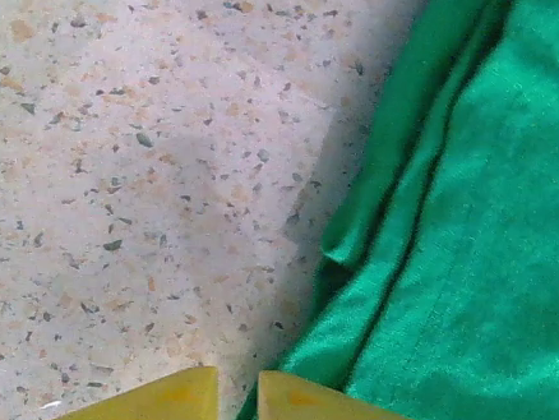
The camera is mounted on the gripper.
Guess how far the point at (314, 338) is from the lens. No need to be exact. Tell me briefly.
The range from the camera to the point at (314, 338) is 0.10 metres.
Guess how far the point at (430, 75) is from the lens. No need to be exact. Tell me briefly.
The range from the camera to the point at (430, 75) is 0.11 metres.
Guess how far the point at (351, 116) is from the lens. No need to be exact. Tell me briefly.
The range from the camera to the point at (351, 116) is 0.13 metres.
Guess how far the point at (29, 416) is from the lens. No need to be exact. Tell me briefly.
The range from the camera to the point at (29, 416) is 0.11 metres.
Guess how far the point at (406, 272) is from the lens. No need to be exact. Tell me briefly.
The range from the camera to the point at (406, 272) is 0.11 metres.
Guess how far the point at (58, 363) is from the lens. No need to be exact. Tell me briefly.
The range from the camera to the point at (58, 363) is 0.11 metres.
